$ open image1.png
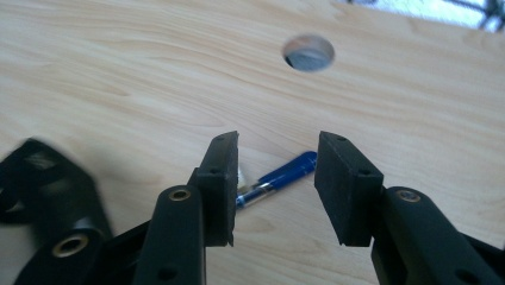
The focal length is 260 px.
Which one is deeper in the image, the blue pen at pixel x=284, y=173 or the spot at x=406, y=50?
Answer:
the spot at x=406, y=50
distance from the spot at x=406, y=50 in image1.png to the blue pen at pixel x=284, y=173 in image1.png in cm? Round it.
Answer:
17 cm
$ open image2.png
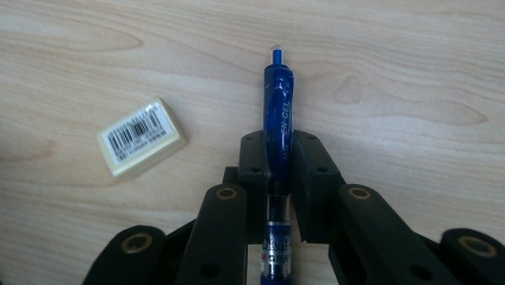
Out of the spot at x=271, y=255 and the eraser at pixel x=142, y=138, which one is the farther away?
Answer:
the eraser at pixel x=142, y=138
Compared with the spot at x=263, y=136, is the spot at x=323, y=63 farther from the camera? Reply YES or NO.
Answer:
YES
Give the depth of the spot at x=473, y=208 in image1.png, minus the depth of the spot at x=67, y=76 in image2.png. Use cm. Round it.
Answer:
4 cm
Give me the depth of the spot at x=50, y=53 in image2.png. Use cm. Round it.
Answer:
13 cm
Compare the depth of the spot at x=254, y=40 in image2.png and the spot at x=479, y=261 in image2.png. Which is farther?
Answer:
the spot at x=254, y=40 in image2.png
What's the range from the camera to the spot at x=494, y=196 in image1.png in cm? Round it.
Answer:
18 cm
